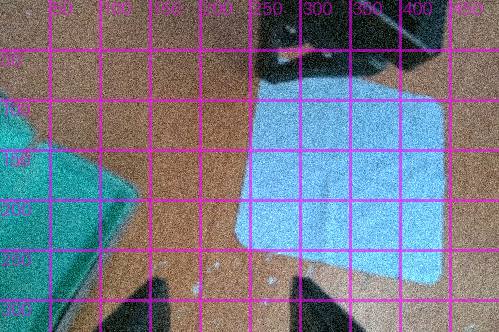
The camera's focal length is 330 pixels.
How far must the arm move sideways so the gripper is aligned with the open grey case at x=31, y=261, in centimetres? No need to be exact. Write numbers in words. eleven centimetres to the left
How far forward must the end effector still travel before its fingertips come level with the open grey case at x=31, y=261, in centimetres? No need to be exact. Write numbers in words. seven centimetres
